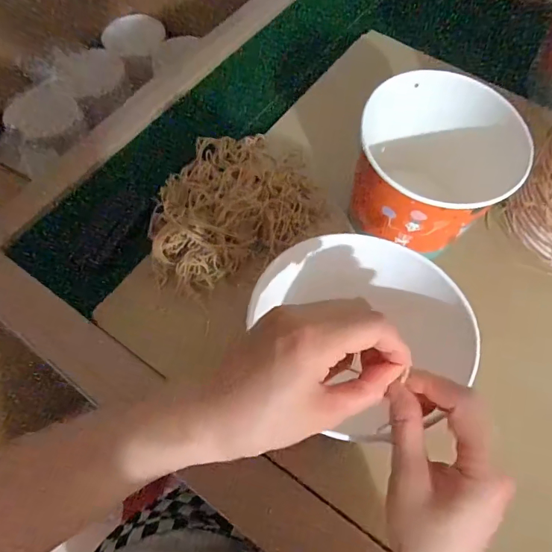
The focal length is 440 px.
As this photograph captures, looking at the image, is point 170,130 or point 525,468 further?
point 170,130

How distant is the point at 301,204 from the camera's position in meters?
0.505

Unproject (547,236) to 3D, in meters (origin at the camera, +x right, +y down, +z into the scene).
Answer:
(0.294, -0.043, 0.478)

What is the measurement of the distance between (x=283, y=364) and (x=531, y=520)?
0.328 meters

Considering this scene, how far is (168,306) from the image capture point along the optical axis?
0.449 m

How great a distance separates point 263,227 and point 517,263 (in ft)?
0.951

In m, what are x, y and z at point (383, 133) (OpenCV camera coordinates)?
(0.109, -0.144, 0.448)

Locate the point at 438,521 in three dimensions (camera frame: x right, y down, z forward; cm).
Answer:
(8.5, 12.8, 23.0)

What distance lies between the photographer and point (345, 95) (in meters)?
0.617

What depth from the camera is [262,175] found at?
0.498 meters

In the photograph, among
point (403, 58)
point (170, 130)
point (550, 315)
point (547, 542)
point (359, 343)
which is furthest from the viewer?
point (403, 58)

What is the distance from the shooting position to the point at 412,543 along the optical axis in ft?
0.761

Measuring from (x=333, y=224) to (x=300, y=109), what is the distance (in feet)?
0.626

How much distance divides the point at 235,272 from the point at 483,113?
0.964 feet

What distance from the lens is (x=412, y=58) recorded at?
2.127ft

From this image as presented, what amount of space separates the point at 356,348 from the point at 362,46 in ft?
1.907

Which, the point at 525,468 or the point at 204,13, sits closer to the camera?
the point at 525,468

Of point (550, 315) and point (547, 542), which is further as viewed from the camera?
point (550, 315)

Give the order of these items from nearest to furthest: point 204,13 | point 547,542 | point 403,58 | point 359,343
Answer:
1. point 359,343
2. point 547,542
3. point 403,58
4. point 204,13

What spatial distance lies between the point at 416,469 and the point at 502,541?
22.4 cm

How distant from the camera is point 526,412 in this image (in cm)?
43.1

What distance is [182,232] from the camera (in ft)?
1.508

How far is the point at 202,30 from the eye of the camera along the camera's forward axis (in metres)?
0.829
